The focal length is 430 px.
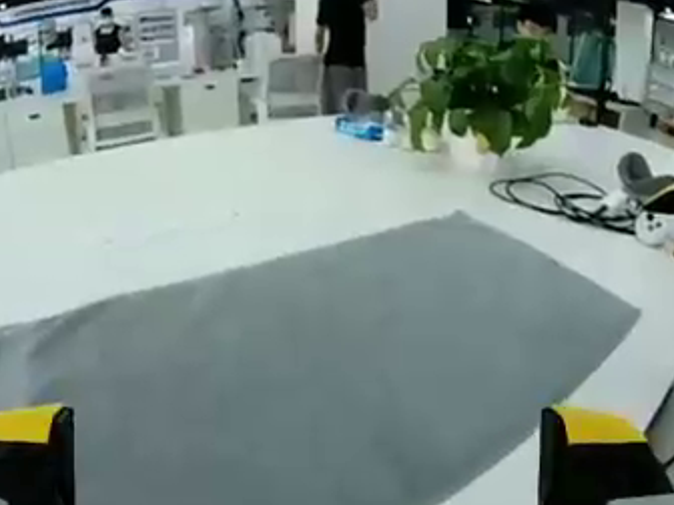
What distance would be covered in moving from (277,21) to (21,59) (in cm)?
369.9

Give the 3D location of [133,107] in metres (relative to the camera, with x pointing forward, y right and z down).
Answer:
(2.439, -1.336, -0.936)

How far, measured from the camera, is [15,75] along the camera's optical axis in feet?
13.474

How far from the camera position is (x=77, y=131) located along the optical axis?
236.6 cm

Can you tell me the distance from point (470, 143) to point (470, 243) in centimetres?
37.6

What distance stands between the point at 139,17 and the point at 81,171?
5745 millimetres

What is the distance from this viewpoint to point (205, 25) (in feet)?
10.494

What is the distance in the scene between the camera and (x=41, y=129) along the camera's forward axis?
210.8cm

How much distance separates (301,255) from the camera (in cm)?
53.2

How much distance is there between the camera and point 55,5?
14.694 feet

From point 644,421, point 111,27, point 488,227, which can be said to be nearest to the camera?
point 644,421

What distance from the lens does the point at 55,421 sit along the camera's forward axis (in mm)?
85

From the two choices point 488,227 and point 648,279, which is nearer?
point 648,279

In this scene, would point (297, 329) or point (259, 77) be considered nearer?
point (297, 329)

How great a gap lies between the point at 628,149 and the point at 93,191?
1556 millimetres

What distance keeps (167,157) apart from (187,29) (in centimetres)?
325.9

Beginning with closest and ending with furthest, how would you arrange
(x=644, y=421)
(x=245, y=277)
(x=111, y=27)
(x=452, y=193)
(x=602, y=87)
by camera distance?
(x=644, y=421) < (x=245, y=277) < (x=452, y=193) < (x=602, y=87) < (x=111, y=27)

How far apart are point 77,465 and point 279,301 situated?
26.2 centimetres

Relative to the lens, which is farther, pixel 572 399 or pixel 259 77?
pixel 259 77

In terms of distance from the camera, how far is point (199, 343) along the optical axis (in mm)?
374

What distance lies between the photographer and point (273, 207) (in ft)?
2.181

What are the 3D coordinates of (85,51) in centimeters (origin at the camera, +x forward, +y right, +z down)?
(276.8, -208.5, -163.2)

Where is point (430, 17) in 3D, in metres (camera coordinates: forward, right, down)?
(3.354, 0.864, -2.113)
